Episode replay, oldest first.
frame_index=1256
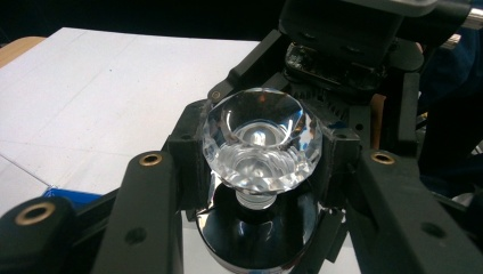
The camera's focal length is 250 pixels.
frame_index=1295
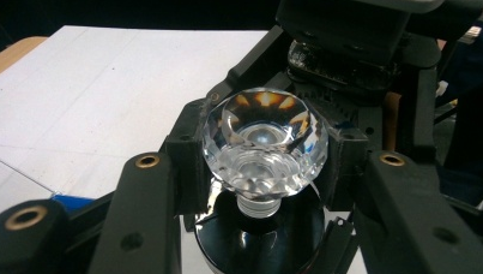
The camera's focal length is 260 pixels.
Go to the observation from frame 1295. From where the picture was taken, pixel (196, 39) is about 420 mm away.
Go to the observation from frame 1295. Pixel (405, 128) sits 108 mm from the camera.
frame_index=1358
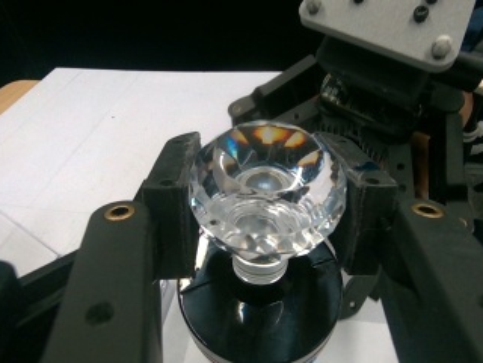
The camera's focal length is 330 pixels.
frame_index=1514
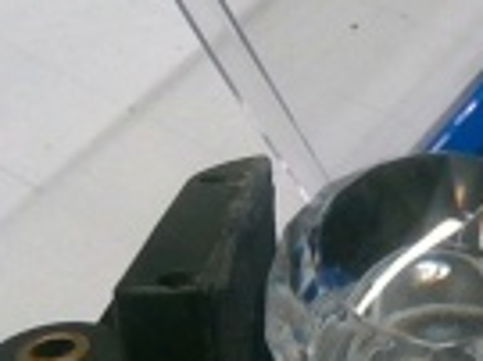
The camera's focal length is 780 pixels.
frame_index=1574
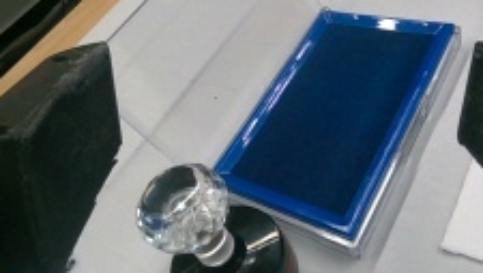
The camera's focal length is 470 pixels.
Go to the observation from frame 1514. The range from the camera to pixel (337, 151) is 178 mm.
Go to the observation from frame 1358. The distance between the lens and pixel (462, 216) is 135 mm.
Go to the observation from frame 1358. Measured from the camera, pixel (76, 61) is 1092 mm away.
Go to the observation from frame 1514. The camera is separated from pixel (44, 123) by 206 mm.
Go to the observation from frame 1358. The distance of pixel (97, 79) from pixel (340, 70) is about 447 mm.
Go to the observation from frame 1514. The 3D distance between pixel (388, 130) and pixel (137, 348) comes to 113 mm.
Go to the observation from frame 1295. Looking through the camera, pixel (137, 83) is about 346 mm away.
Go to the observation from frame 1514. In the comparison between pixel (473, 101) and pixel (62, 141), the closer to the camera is pixel (473, 101).
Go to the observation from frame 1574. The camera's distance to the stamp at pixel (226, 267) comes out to 198 mm.
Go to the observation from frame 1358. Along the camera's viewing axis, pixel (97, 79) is 487 mm out.
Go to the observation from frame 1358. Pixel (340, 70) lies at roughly 138 mm from the camera.
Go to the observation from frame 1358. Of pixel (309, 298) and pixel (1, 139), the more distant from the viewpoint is pixel (1, 139).
